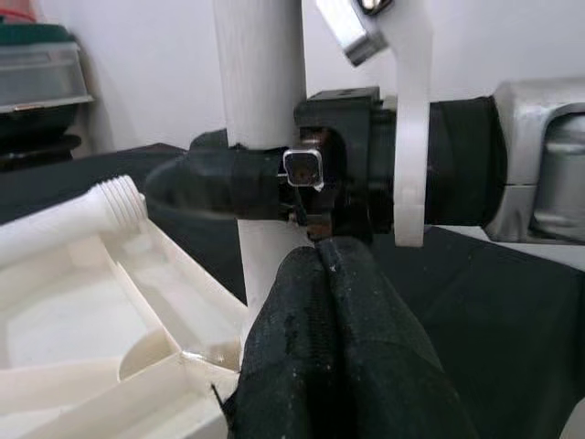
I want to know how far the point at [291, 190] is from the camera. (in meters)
Approximately 0.136 m.

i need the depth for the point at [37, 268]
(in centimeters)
Approximately 35.6 cm.

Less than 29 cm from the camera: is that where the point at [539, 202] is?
yes

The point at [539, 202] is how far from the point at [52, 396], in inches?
11.2 in

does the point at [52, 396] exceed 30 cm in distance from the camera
no

